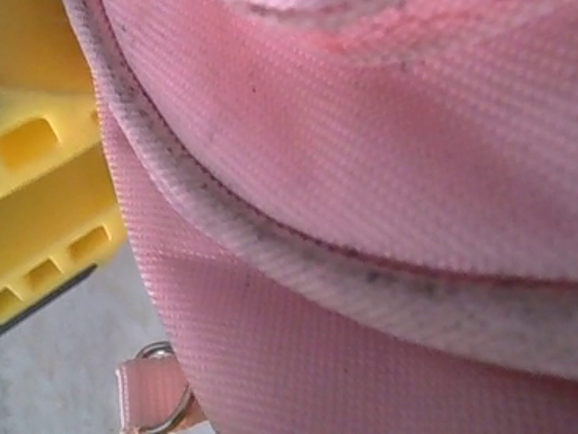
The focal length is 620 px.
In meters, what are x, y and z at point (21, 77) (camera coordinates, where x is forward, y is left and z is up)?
(0.088, 0.039, 0.020)

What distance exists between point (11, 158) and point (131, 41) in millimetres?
32

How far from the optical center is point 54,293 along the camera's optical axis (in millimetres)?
147

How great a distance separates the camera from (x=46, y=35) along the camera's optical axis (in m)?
0.10

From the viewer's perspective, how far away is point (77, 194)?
0.13 meters

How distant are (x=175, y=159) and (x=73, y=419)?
1.058 feet

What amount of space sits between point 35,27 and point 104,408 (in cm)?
27.1

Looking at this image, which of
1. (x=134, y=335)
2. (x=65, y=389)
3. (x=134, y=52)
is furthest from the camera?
(x=65, y=389)

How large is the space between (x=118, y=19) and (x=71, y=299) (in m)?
0.30

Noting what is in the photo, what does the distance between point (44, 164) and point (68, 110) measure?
1.2 centimetres

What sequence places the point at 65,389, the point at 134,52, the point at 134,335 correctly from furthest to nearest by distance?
the point at 65,389 → the point at 134,335 → the point at 134,52

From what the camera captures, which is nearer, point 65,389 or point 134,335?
point 134,335

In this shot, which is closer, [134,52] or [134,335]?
[134,52]

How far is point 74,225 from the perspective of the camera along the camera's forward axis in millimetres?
130

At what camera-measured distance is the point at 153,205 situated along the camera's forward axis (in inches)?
3.11

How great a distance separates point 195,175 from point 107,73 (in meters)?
0.02

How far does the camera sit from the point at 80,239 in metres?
0.14

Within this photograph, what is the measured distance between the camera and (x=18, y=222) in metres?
0.13

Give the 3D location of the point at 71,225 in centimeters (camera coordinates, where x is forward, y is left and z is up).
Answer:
(12.9, 4.6, -0.2)

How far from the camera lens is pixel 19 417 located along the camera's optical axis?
410mm

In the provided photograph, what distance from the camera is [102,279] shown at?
32.2 cm

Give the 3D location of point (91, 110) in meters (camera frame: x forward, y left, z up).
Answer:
(0.101, 0.032, 0.017)
